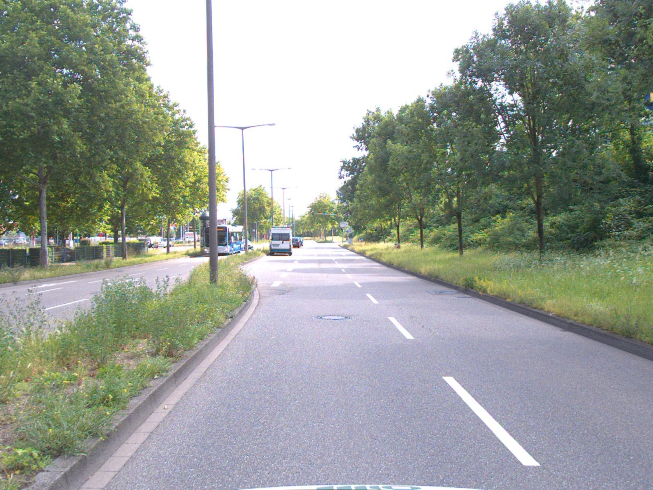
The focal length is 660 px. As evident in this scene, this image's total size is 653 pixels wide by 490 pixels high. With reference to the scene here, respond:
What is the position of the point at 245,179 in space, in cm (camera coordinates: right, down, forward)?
(-648, -505, 5292)

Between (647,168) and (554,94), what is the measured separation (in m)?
11.9

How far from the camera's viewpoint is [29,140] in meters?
33.3

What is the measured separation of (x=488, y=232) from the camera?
132ft

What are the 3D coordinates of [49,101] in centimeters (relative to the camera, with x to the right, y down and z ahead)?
(-1285, -635, 3062)

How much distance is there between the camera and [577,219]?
98.8ft

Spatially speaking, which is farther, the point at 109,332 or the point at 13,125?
the point at 13,125

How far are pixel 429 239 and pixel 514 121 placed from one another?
36.8 metres

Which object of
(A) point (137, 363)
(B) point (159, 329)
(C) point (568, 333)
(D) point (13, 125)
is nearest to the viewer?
(A) point (137, 363)

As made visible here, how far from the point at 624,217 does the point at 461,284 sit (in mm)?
12998

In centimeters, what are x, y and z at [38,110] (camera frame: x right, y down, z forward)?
(-1332, -592, 3061)

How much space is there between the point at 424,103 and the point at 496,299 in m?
26.6

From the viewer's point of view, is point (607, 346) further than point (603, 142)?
No

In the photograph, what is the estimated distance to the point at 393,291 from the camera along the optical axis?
67.5ft

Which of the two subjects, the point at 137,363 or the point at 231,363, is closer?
the point at 137,363

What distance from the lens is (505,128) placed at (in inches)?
979

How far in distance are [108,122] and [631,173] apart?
28648mm

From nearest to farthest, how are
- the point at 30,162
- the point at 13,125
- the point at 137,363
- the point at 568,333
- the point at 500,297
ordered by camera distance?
1. the point at 137,363
2. the point at 568,333
3. the point at 500,297
4. the point at 13,125
5. the point at 30,162

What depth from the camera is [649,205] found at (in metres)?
28.5

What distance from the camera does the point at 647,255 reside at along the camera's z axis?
20.5 meters

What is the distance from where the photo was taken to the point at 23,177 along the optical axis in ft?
112

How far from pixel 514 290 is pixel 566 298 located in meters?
3.20

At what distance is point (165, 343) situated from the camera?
8.62 meters
